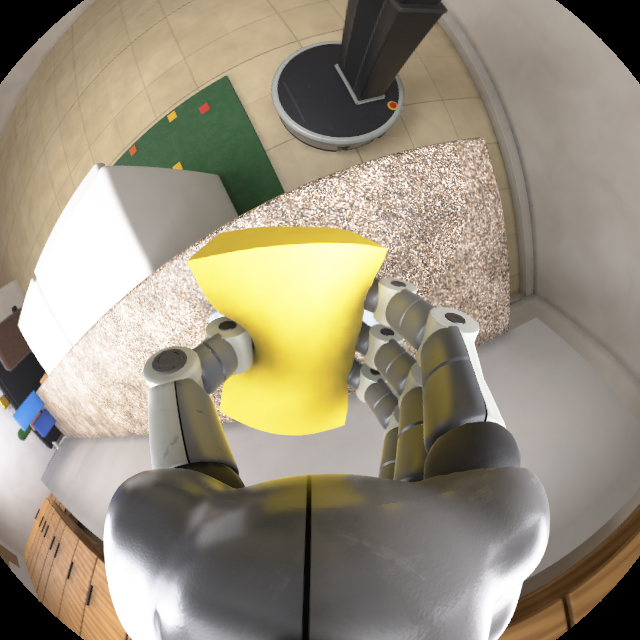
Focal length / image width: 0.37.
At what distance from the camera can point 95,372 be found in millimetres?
556

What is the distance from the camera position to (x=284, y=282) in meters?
0.098

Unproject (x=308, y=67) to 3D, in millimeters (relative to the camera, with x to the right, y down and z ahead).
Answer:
(-51, -1110, 631)

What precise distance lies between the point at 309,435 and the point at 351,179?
510 mm

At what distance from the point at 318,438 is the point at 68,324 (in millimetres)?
1020

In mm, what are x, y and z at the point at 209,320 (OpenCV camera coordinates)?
(-205, 1, 412)

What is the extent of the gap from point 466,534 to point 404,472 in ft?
0.168

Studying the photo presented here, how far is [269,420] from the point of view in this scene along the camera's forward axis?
156 millimetres

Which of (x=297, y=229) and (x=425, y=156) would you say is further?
(x=425, y=156)

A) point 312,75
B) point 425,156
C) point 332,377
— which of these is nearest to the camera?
point 332,377

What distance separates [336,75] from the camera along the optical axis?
65.4cm

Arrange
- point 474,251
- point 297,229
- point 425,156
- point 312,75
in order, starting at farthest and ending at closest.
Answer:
point 312,75
point 474,251
point 425,156
point 297,229

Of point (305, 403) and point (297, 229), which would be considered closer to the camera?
point (297, 229)

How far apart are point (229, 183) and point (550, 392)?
153.0 centimetres

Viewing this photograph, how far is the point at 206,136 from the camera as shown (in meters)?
0.956

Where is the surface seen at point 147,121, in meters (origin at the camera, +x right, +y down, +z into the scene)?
(-1.090, -1.254, 0.852)

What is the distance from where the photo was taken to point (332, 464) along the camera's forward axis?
0.406 meters

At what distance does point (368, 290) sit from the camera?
128mm

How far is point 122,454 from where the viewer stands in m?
0.640

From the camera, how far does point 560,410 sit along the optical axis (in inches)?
10.01

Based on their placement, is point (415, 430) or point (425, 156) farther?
point (425, 156)

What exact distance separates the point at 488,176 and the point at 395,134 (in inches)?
39.74

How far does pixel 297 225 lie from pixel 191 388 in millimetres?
340
